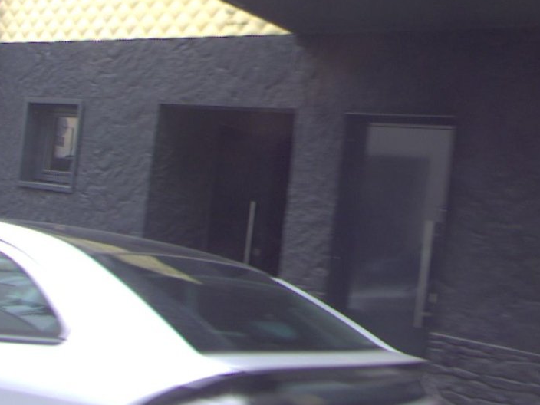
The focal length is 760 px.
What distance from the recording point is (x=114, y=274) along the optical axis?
238 centimetres

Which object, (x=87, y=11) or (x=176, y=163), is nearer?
(x=176, y=163)

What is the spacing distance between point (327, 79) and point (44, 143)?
12.7 ft

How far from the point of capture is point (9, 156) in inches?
352

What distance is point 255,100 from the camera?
677cm

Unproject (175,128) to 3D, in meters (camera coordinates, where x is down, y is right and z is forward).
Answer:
(-0.70, -0.91, 7.70)

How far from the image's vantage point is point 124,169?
774cm

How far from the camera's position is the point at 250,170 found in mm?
8887

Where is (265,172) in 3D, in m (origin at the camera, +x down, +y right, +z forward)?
(-0.33, -0.04, 9.01)

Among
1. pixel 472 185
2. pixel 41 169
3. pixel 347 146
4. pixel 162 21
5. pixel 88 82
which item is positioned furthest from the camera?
pixel 41 169

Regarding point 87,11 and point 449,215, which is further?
point 87,11

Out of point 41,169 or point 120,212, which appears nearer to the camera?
point 120,212

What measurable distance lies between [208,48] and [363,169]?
6.48 ft

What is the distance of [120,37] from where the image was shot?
7.94 meters

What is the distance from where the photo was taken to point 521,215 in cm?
516

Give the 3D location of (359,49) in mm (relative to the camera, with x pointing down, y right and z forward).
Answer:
(-1209, 745, 6230)

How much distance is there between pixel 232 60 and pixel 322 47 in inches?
38.4

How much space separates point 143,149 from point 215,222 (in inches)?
50.5

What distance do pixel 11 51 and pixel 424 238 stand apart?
5.51 metres

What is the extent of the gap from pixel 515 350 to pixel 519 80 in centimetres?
185

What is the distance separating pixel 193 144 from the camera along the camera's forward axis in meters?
7.91

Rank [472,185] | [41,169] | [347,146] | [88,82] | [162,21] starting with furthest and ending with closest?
[41,169]
[88,82]
[162,21]
[347,146]
[472,185]

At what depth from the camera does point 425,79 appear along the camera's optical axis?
5703mm
